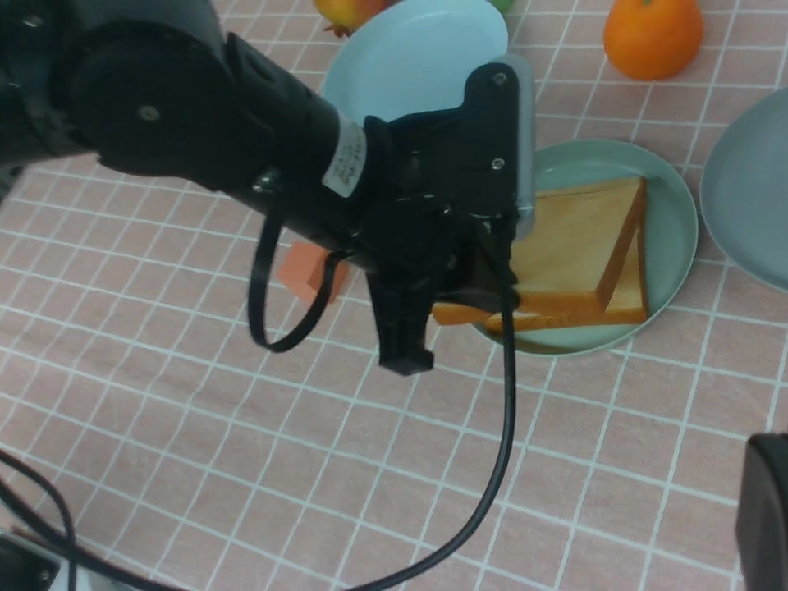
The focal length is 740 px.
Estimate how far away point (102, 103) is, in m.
0.25
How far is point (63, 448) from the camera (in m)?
0.64
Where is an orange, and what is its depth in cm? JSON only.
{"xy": [654, 27], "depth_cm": 55.9}
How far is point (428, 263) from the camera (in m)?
0.36
